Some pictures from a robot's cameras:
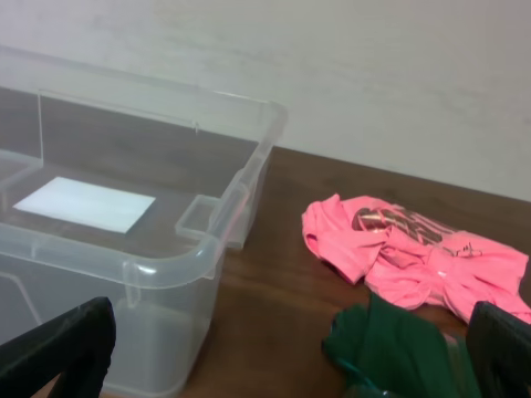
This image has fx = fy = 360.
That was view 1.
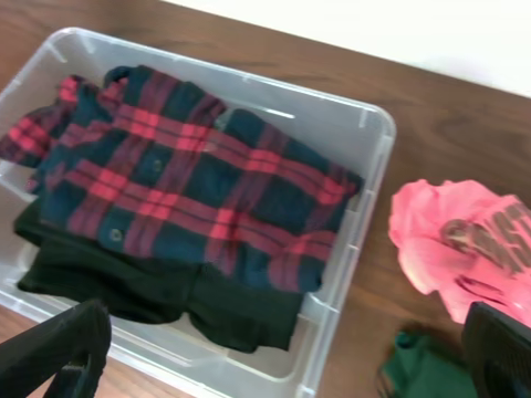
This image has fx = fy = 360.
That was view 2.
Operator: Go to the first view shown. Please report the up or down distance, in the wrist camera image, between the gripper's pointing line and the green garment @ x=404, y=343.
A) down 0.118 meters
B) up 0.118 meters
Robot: A) down 0.118 meters
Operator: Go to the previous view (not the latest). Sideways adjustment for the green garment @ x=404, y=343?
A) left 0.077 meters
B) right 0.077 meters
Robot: B) right 0.077 meters
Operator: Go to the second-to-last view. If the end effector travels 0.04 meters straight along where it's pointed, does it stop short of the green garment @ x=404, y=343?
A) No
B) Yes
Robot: B) Yes
